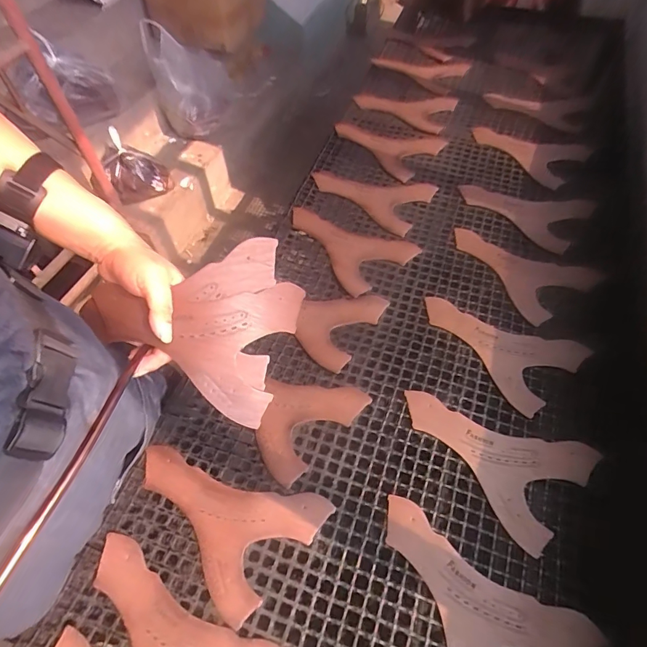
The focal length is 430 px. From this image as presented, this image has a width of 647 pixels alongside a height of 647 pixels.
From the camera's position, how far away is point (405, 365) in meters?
0.616

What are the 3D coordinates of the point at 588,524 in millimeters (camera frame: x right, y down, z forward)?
(305, 231, 500)

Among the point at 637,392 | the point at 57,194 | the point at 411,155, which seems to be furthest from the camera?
the point at 411,155

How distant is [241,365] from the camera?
1.444ft

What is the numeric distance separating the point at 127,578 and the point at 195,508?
94 mm

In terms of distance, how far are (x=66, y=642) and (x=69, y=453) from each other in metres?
0.273

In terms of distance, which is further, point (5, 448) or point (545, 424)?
point (545, 424)

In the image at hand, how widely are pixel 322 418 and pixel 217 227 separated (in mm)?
1397

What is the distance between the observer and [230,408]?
43.3 centimetres

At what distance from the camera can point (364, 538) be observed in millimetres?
495

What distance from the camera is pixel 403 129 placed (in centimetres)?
95.8

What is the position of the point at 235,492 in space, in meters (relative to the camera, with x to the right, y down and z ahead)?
(-0.105, 0.201, 0.518)

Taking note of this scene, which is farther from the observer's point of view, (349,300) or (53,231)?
(349,300)

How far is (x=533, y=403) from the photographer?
59.0cm

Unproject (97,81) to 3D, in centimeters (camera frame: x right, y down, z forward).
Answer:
(-75.6, -80.9, 144.8)

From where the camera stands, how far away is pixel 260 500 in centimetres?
51.1

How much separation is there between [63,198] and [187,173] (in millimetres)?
1353

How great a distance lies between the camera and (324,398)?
1.906 ft

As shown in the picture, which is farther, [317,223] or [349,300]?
[317,223]

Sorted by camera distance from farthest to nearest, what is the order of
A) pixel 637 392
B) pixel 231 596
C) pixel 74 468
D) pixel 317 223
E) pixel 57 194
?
1. pixel 317 223
2. pixel 637 392
3. pixel 231 596
4. pixel 57 194
5. pixel 74 468

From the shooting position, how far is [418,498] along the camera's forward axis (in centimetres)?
51.4

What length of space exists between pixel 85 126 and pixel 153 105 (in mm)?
318

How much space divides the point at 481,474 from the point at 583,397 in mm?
190
